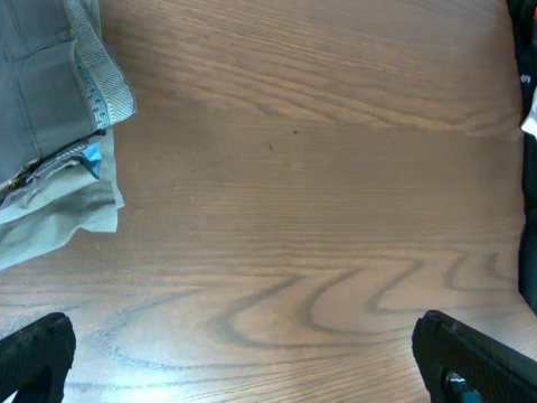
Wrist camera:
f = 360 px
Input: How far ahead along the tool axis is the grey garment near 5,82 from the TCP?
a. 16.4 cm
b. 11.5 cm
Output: a. 16.4 cm
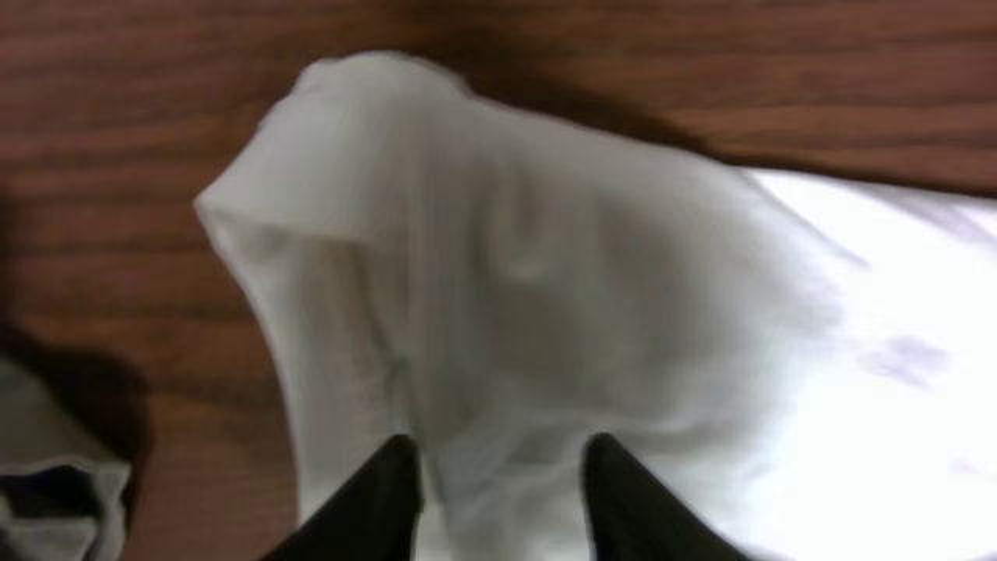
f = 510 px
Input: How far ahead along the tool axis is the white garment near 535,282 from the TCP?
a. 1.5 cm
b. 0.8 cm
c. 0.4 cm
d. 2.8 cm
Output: d. 2.8 cm
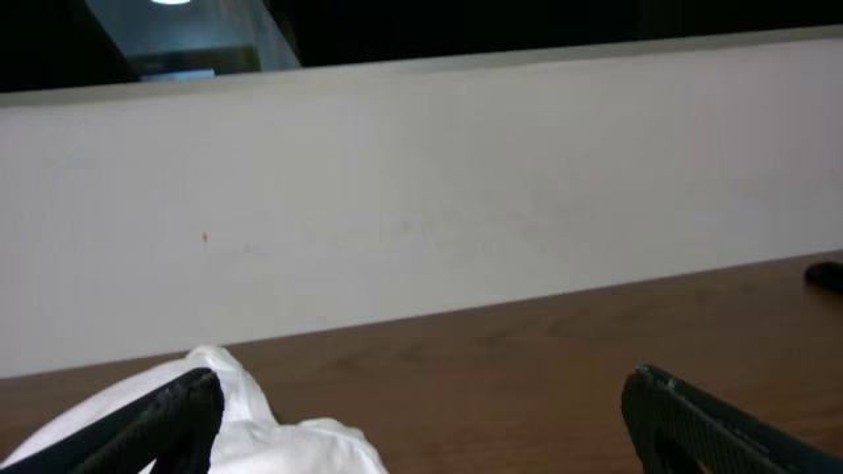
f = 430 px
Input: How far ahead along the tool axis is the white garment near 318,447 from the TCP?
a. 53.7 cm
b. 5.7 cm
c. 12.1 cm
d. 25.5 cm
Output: c. 12.1 cm
